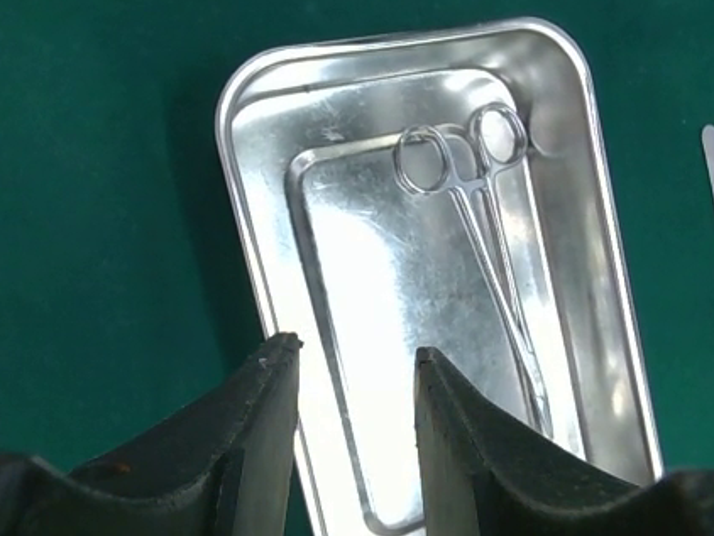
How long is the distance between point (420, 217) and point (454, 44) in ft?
0.245

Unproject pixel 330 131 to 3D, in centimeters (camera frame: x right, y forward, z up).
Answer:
(-1.1, 28.2, 5.8)

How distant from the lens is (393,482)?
292mm

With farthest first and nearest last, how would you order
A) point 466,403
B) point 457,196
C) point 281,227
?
1. point 457,196
2. point 281,227
3. point 466,403

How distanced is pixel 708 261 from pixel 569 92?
0.473 ft

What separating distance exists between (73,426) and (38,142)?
10.6 centimetres

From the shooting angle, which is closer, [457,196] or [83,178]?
[83,178]

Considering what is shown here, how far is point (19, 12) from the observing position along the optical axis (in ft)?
0.785

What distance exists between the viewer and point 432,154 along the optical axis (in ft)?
0.981

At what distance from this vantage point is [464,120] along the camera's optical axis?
0.999ft

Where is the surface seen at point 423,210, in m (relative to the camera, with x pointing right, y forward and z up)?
(0.030, 0.298, 0.026)

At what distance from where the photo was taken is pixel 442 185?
0.982 ft

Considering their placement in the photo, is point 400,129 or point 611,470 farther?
point 611,470

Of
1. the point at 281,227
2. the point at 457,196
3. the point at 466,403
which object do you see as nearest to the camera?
the point at 466,403

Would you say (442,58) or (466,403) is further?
(442,58)

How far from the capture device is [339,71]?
0.876ft

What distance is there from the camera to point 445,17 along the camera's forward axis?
11.88 inches

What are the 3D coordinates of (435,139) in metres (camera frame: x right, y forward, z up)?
(0.035, 0.299, 0.058)

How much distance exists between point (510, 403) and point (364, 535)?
0.091 meters

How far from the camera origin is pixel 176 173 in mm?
259

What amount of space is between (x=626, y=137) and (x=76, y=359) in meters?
0.279

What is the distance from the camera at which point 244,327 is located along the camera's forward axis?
26.9 centimetres

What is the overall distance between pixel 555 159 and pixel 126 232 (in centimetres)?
19.4
